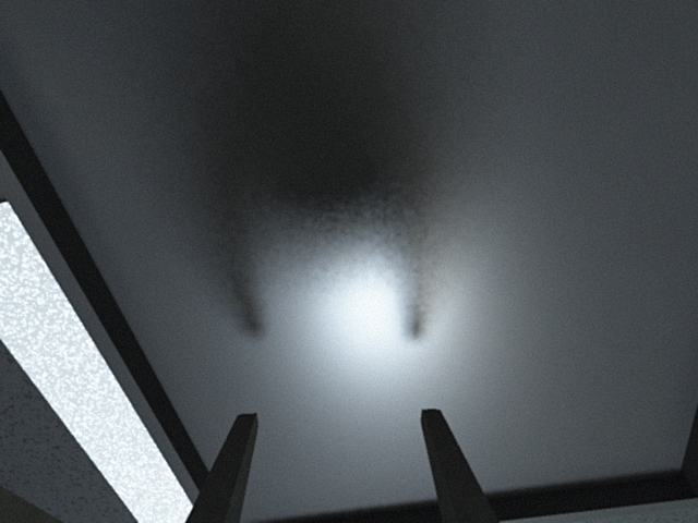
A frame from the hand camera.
[INFO] tool-frame move to pixel 630,288: 4.6 inches right, 1.5 inches up and 1.0 inches forward.
[INFO] tool-frame move to the tray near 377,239: 0.6 inches right, 2.4 inches up and 1.1 inches forward.
[INFO] tool-frame move to pixel 286,507: 1.2 inches left, 4.0 inches down and 1.2 inches forward.
[INFO] side shift to align with pixel 472,379: 2.4 inches right.
[INFO] pixel 472,379 distance along gripper axis: 1.1 inches.
